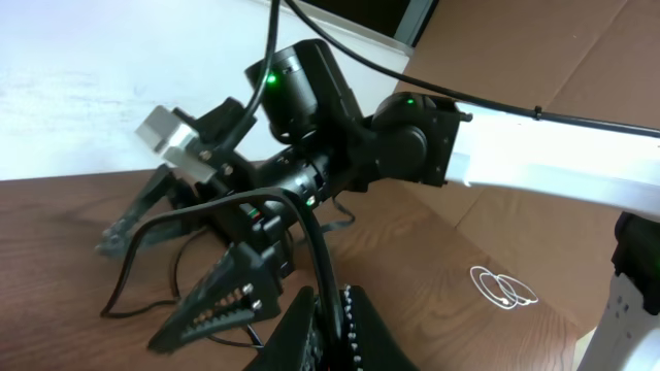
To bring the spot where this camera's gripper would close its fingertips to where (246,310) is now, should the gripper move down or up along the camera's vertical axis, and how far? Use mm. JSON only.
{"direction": "down", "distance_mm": 48}

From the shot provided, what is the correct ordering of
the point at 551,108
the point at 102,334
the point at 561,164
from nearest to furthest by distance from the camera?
the point at 561,164, the point at 102,334, the point at 551,108

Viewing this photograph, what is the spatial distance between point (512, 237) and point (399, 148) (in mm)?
838

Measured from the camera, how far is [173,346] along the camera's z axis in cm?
19.5

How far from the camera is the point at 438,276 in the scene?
0.78 metres

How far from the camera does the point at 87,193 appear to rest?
540 mm

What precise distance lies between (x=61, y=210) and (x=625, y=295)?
0.70 meters

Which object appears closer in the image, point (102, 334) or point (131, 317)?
point (102, 334)

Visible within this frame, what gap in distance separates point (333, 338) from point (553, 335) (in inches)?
36.35

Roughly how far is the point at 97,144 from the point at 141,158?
8.0 centimetres

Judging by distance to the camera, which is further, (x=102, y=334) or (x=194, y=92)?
(x=194, y=92)

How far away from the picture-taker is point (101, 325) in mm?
393

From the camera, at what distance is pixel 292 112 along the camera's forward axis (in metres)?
0.26

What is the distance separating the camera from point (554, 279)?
0.87 meters

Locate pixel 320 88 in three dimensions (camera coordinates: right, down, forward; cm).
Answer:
(-1.0, -7.5, 25.6)

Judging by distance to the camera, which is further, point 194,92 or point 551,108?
point 551,108

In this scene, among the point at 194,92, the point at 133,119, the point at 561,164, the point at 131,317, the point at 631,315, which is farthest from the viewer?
the point at 194,92

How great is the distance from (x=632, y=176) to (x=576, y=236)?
72.7 cm

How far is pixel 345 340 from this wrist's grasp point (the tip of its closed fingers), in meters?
0.02

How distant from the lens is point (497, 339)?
26.82 inches

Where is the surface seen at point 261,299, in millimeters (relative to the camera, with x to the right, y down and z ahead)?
(-45, 72, 212)

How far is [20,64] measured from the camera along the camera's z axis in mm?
432

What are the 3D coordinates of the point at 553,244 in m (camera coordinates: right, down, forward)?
(0.574, 0.153, 0.865)

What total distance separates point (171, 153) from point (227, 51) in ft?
1.66

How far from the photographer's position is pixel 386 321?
592mm

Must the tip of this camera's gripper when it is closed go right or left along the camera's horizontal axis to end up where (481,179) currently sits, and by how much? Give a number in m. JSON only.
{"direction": "right", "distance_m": 0.112}

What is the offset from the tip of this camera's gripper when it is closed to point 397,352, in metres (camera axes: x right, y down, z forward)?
(0.013, -0.004, -0.035)
